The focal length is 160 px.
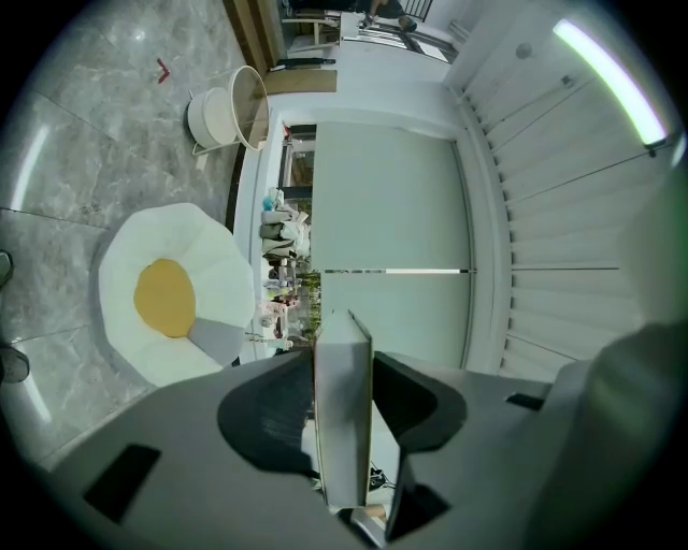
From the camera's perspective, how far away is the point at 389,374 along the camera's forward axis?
0.072 meters

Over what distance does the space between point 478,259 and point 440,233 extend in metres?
0.381

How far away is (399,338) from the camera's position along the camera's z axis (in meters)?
0.977

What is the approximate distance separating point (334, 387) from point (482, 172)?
158.9 cm

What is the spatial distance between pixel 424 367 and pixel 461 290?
123.6 centimetres

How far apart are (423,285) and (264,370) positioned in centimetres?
105.3

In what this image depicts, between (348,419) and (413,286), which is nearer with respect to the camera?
(348,419)

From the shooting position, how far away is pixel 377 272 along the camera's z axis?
924 mm

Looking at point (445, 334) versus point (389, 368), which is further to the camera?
point (445, 334)

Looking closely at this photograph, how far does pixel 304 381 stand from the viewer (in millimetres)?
77

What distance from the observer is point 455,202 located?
928mm

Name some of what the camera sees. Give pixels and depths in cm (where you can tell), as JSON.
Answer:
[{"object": "book", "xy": [345, 420], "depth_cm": 7.8}, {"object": "seat", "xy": [129, 258]}]

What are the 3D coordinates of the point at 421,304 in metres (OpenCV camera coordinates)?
(0.507, 0.201, 0.975)

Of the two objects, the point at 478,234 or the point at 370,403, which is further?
the point at 478,234

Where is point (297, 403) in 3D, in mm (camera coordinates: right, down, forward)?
(-24, 69, 71)

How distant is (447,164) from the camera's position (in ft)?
2.934

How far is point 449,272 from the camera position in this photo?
38.32 inches

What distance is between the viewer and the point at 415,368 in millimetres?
64
